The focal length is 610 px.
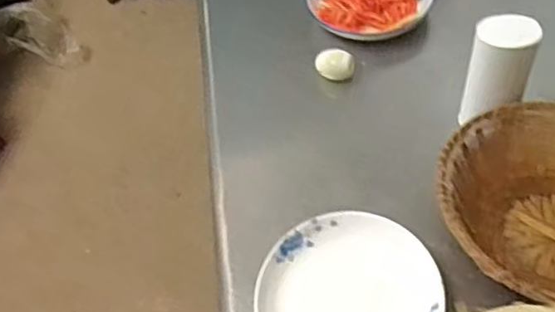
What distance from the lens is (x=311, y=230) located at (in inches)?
26.08

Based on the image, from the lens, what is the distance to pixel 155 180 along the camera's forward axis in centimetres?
178.0

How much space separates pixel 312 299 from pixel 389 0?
1.442ft

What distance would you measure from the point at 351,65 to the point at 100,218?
1.138 metres

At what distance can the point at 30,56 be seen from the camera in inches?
81.53

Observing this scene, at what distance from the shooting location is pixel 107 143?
6.155 feet

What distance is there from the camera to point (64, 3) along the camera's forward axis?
91.83 inches

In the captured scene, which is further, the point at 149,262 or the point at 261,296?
the point at 149,262

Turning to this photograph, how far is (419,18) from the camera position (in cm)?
83.2

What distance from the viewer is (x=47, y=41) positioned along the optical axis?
2.083 m

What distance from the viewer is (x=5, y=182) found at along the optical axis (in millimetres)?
1850

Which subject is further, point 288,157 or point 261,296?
point 288,157

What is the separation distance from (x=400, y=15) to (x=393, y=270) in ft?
1.264

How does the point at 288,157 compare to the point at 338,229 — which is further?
the point at 288,157

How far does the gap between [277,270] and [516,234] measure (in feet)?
0.843

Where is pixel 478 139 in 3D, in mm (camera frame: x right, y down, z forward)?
(225, -18, 668)

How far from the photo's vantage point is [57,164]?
1.869m

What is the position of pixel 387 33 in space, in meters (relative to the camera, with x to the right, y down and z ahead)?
(0.157, -0.174, 0.844)

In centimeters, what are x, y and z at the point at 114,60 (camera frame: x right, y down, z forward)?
(-55.1, -32.6, 209.4)

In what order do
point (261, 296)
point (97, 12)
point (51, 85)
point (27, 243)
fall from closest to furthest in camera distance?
point (261, 296), point (27, 243), point (51, 85), point (97, 12)

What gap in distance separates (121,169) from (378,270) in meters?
1.314

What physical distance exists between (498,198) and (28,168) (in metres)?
1.549

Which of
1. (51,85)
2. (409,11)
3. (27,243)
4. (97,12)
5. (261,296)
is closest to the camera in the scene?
(261,296)
